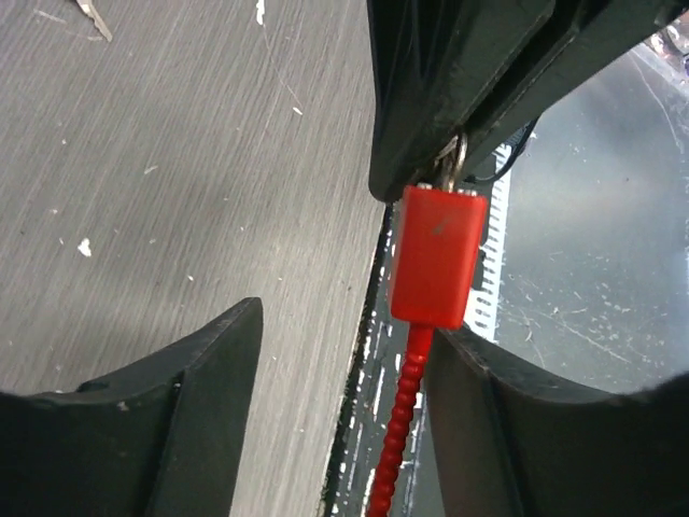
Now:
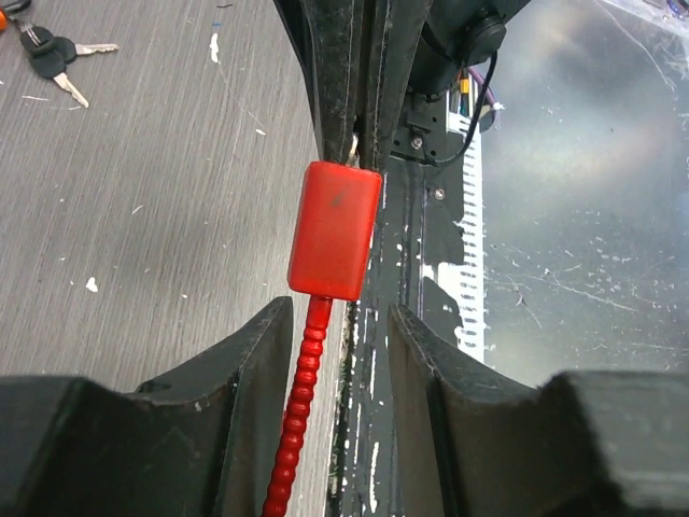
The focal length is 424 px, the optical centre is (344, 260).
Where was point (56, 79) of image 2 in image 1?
[79, 1]
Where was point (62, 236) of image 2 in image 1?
[58, 184]
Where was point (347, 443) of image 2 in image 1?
[343, 466]
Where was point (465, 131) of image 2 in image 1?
[501, 155]
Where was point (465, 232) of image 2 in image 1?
[487, 257]
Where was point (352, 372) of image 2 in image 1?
[358, 388]
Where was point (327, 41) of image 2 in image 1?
moved
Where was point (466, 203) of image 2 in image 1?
[491, 227]
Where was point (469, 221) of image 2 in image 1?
[492, 246]
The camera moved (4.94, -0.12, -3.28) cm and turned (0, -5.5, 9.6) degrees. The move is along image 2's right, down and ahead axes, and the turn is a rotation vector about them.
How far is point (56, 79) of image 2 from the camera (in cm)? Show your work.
In image 1: (79, 1)
Lens distortion: small
Corrected for the turn = (79, 1) rotated by (0, 5.5, -9.6) degrees = (96, 57)
Parallax in x = 96 - 56 = 40 px
Pixels from centre = 96 - 344 = -248 px
Depth = (focal length × move right - pixels from centre × move ahead) / parallax = (424 × 4.94 - (-248) × (-3.28)) / 40 = (2094.56 - 813.44) / 40 = 1281.12 / 40 = 32.0 cm
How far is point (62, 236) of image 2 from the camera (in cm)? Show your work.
In image 1: (58, 184)
Lens distortion: small
Corrected for the turn = (58, 184) rotated by (0, 5.5, -9.6) degrees = (106, 231)
Parallax in x = 106 - 62 = 44 px
Pixels from centre = 106 - 344 = -238 px
Depth = (focal length × move right - pixels from centre × move ahead) / parallax = (424 × 4.94 - (-238) × (-3.28)) / 44 = (2094.56 - 780.64) / 44 = 1313.92 / 44 = 29.9 cm
